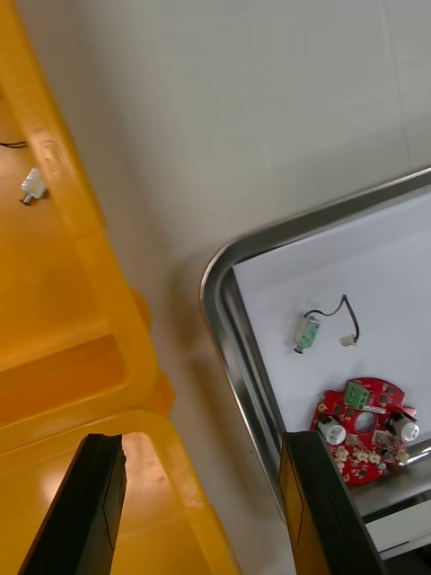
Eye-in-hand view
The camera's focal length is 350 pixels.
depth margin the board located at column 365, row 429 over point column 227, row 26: 8.3 cm
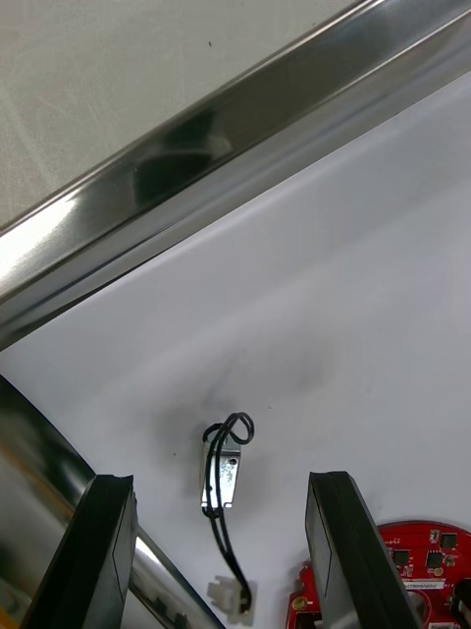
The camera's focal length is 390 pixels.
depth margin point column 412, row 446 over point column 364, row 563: 5.9 cm
